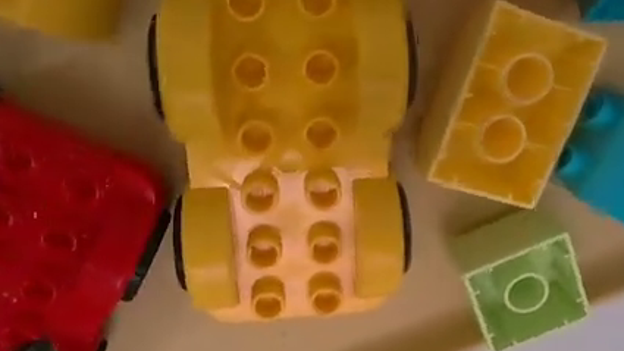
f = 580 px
What's the minimum gripper opening that fits around the light green block at (517, 263)?
a) 8 millimeters
b) 31 millimeters
c) 4 millimeters
d) 16 millimeters
Answer: b)
What distance is the light green block at (517, 263) from the camera at?
a) 166 millimeters
b) 115 millimeters
Answer: a)
